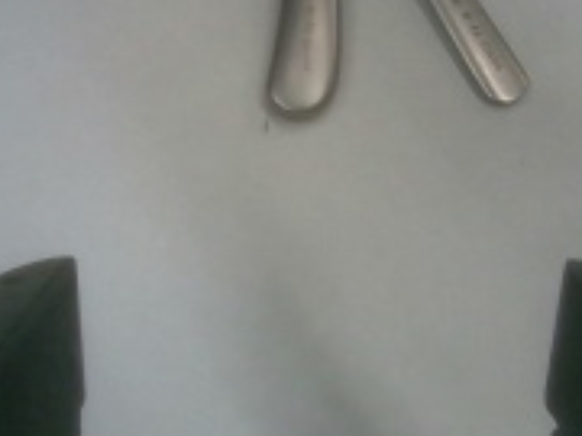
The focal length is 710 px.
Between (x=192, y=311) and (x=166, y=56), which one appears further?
(x=166, y=56)

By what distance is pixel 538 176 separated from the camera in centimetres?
18.5

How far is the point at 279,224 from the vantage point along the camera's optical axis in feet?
0.584

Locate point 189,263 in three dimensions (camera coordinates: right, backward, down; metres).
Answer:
(-0.026, -0.174, 0.011)

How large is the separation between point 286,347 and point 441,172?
60mm

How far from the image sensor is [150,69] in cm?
18.9

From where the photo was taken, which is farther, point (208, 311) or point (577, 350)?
point (208, 311)

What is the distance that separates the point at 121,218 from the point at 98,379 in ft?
0.133

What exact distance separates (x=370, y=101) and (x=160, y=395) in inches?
3.66

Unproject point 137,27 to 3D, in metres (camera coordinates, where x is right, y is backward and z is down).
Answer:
(-0.042, -0.193, -0.052)

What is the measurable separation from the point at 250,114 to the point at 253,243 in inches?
1.39

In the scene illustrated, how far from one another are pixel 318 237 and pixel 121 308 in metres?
0.052

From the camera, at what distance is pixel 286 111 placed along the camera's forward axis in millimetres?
186

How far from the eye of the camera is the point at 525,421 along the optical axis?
0.167 meters

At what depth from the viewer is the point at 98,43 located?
0.190 metres

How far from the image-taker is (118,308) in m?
0.170

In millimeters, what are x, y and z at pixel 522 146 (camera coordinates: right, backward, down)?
(60, -188, -18)

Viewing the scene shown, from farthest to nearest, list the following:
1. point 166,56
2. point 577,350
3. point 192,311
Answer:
point 166,56 > point 192,311 > point 577,350

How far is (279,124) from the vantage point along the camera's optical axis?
18.6cm

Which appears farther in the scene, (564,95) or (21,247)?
(564,95)

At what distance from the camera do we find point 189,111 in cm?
18.6

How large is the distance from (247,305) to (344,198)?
37 millimetres

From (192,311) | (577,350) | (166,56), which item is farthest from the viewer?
(166,56)
